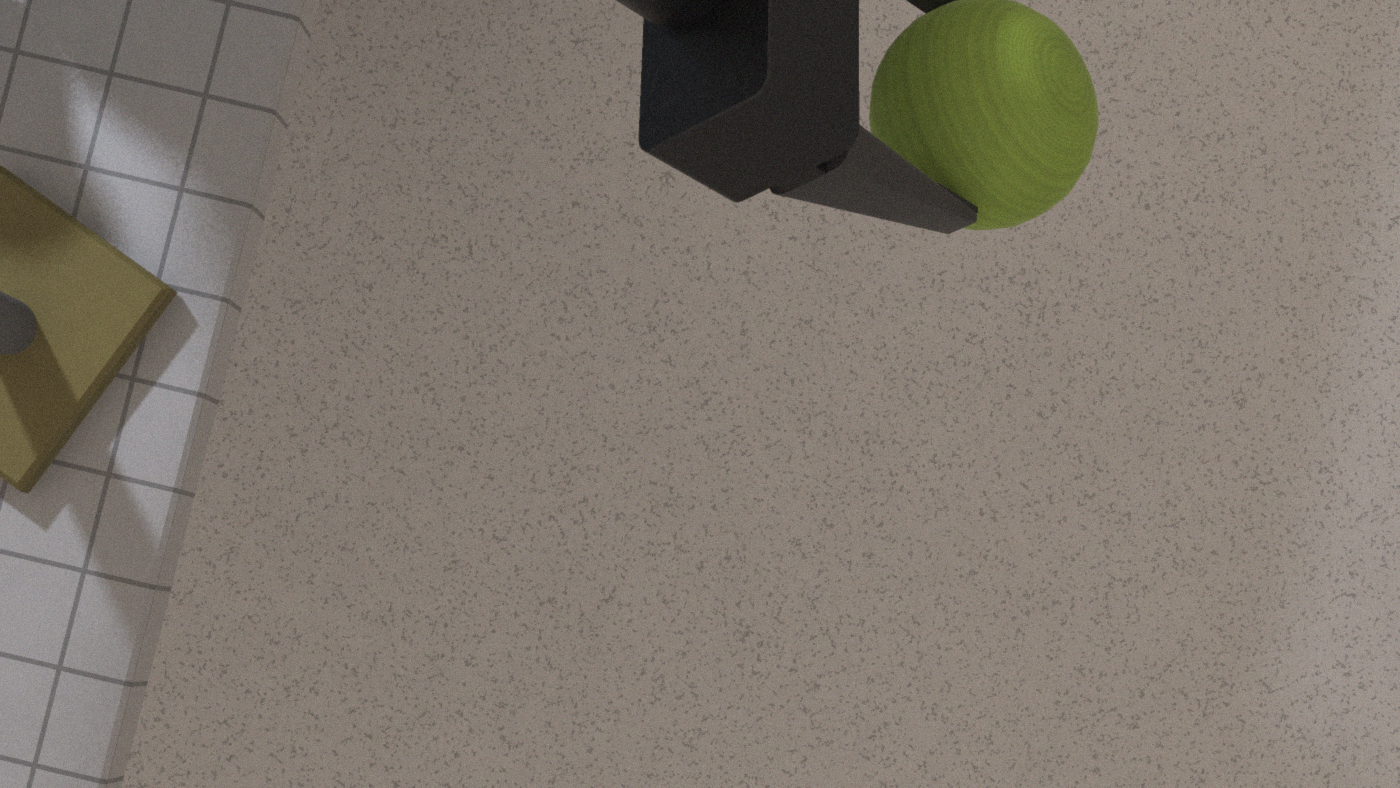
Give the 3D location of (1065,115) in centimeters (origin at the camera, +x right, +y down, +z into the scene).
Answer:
(10.5, -8.0, 77.1)

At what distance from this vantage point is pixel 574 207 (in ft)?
5.372

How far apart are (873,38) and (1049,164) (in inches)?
34.99

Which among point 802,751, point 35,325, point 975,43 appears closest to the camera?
point 975,43

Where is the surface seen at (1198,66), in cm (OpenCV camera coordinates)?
(30.5, -20.0, 164.6)

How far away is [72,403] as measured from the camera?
871 mm

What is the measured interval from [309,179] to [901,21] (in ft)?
1.227

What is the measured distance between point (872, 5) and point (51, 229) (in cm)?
85.5

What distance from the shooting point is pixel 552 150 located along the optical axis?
1641 mm

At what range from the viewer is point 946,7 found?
0.785 metres

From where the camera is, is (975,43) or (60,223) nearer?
(975,43)

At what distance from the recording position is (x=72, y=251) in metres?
0.876

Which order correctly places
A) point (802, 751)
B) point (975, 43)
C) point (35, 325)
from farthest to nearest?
point (802, 751)
point (35, 325)
point (975, 43)

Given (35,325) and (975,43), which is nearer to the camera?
(975,43)

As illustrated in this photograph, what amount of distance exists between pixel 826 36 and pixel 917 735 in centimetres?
94.9

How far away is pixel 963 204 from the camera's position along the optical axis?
2.525 ft

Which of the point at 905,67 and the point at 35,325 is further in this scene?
the point at 35,325

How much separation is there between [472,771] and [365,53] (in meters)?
0.441

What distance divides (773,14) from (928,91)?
8.3cm

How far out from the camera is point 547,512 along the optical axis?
1620 millimetres

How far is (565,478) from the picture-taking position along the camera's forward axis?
5.323ft

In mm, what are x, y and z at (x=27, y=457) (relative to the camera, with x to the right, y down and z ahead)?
(-217, 21, 870)

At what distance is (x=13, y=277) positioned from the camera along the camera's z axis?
875 mm
